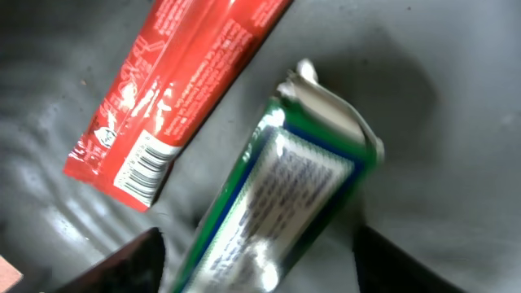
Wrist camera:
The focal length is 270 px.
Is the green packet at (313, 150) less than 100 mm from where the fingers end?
Yes

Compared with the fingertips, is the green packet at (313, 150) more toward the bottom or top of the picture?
Top

